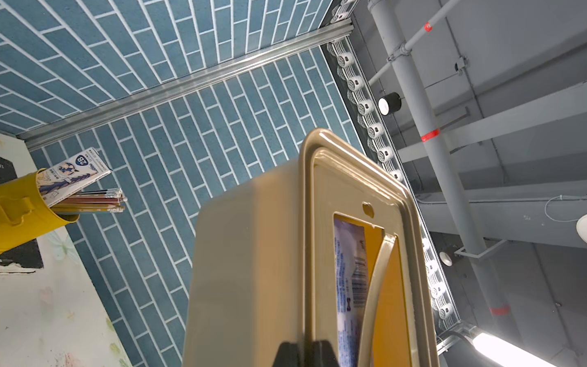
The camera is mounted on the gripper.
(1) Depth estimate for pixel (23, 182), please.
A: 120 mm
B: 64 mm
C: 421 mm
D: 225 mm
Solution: C: 421 mm
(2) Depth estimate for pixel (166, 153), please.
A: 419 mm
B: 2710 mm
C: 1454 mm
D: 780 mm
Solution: D: 780 mm
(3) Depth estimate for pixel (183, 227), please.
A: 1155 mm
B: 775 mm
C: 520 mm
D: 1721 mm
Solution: B: 775 mm
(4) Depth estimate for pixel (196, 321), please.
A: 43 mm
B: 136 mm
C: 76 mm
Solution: B: 136 mm
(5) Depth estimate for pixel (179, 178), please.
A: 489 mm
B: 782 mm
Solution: B: 782 mm
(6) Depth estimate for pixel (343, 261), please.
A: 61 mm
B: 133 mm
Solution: B: 133 mm
